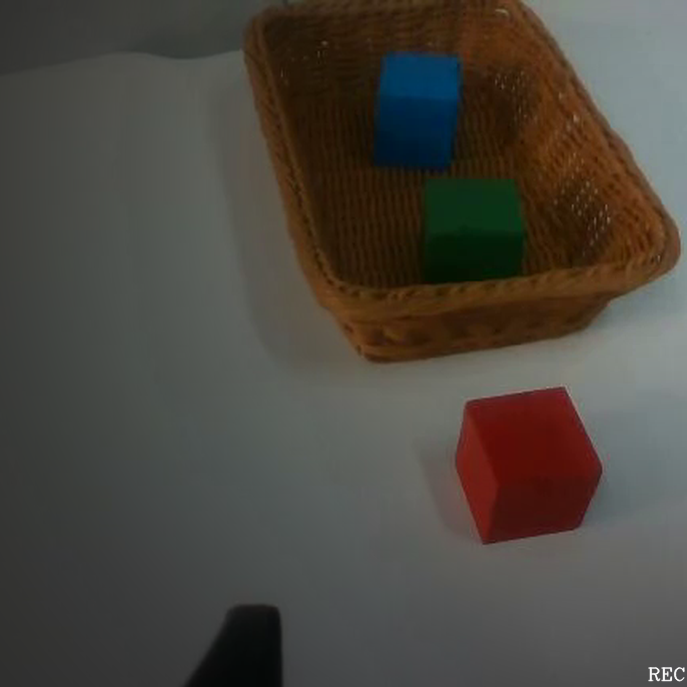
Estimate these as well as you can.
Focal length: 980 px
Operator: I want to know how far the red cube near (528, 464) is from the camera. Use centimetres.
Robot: approx. 43.2 centimetres
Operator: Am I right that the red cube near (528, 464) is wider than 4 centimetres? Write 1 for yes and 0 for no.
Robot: 1
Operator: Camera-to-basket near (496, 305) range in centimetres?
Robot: approx. 48.3 centimetres
